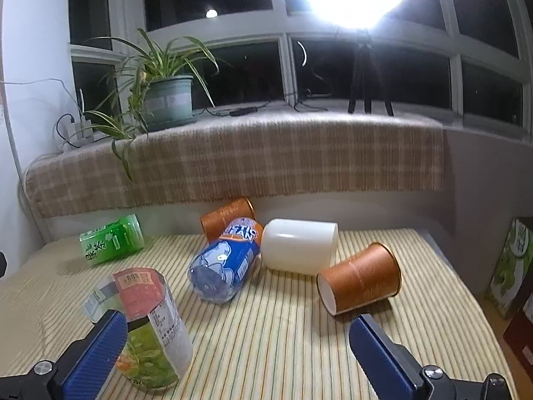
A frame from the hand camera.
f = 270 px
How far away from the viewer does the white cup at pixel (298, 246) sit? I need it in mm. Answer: 334 mm
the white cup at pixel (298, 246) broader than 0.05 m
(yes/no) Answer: yes
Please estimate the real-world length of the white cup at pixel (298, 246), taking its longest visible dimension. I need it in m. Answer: 0.099 m
